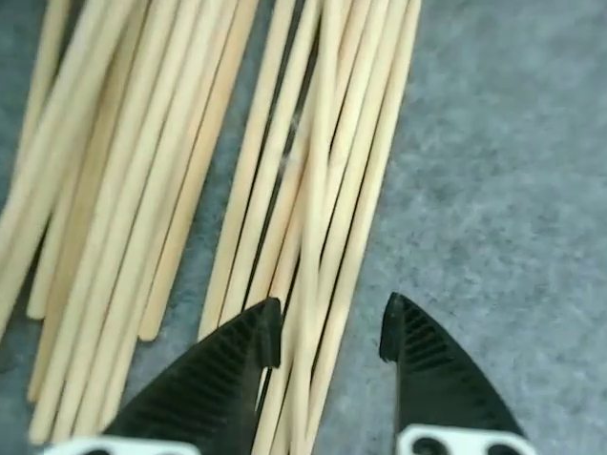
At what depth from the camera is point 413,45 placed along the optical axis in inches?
5.64

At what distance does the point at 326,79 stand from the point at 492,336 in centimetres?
10.3

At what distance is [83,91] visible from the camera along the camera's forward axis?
0.438 feet

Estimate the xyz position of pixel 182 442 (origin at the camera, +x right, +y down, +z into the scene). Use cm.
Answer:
(-2.2, 3.9, 7.8)

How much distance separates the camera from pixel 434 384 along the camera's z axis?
0.290ft

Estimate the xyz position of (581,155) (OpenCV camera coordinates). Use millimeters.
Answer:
(96, -25, 146)

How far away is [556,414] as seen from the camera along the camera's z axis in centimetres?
14.9

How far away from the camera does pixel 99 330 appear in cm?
14.3

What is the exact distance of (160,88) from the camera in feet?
0.455

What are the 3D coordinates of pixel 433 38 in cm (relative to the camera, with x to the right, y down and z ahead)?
(4.4, -6.3, 14.3)

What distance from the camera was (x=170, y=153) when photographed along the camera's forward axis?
0.459 ft

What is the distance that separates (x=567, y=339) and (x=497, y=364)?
2.6 cm

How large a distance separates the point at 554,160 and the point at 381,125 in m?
0.061

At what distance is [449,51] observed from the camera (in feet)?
0.472

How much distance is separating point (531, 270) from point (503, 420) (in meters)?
0.081

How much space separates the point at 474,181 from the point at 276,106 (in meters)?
0.072

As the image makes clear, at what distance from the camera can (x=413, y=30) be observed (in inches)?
5.60

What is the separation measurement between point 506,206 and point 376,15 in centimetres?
7.7
